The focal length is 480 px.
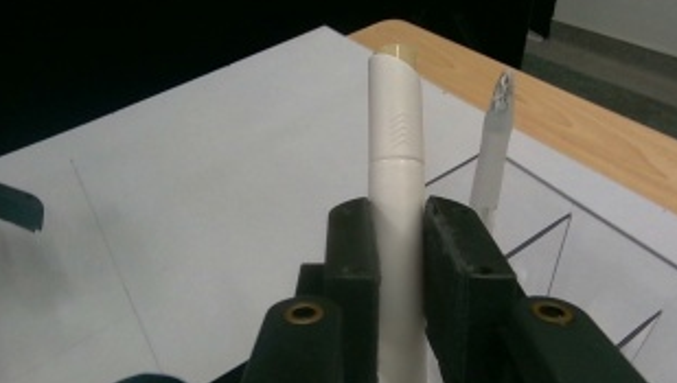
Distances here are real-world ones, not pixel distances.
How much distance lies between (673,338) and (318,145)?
27.4 cm

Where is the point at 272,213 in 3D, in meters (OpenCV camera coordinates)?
(-0.045, 0.016, 0.333)

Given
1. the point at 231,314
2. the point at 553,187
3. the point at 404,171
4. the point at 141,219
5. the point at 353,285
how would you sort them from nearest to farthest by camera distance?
1. the point at 353,285
2. the point at 404,171
3. the point at 231,314
4. the point at 553,187
5. the point at 141,219

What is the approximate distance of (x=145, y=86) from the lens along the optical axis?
867 millimetres

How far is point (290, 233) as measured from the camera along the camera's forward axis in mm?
318

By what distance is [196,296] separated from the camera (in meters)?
0.289

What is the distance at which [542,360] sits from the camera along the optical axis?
0.059 metres

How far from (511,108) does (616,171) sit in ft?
0.699

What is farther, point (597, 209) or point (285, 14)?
point (285, 14)

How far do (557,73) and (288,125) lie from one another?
4.687ft

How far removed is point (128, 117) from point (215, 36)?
517 mm

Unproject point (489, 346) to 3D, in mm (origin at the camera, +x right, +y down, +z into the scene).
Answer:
(24, 25, 73)

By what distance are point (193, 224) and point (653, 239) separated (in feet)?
0.963

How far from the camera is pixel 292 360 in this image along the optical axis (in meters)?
0.060

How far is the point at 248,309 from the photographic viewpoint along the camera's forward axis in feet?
0.908

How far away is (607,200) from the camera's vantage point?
29.7cm

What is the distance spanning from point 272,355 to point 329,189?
0.284m

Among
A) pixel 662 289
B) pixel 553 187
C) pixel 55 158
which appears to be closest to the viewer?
pixel 662 289

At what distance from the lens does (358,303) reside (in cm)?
7.5

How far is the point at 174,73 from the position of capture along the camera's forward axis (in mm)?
892

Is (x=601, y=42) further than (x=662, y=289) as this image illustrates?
Yes

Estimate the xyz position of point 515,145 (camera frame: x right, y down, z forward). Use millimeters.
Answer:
(132, -34, 351)
